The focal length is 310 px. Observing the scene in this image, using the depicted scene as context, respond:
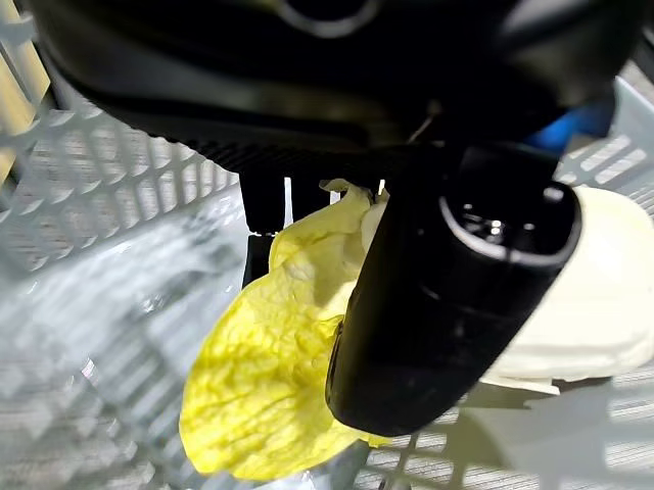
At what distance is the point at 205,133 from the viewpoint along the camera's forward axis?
68 millimetres

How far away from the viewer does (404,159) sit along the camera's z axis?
6.8cm

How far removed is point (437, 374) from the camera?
6.8 centimetres

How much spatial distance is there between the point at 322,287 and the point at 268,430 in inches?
2.23

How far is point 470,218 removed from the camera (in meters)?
0.055

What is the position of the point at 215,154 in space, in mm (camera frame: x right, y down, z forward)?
(-35, -28, 87)

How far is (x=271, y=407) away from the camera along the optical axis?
0.370 feet

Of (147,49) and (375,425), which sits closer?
(147,49)

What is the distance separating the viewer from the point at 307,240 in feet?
0.367

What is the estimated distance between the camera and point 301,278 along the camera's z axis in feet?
0.363

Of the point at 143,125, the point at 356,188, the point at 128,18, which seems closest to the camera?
the point at 128,18

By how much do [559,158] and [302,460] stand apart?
0.128 metres

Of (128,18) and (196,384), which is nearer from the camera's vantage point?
(128,18)

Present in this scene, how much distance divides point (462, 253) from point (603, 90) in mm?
35

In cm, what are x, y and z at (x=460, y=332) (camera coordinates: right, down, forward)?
(2.4, 1.5, 6.2)

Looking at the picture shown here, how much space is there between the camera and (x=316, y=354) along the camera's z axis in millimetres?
110

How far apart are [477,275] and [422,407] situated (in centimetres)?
3.9

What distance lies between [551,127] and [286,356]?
10.0 centimetres

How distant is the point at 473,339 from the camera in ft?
0.205

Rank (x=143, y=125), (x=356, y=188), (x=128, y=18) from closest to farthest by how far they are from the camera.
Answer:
1. (x=128, y=18)
2. (x=143, y=125)
3. (x=356, y=188)

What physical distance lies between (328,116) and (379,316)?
4.2cm

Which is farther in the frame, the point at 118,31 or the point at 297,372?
the point at 297,372

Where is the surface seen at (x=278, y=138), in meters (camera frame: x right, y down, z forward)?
(-0.013, -0.025, 0.066)
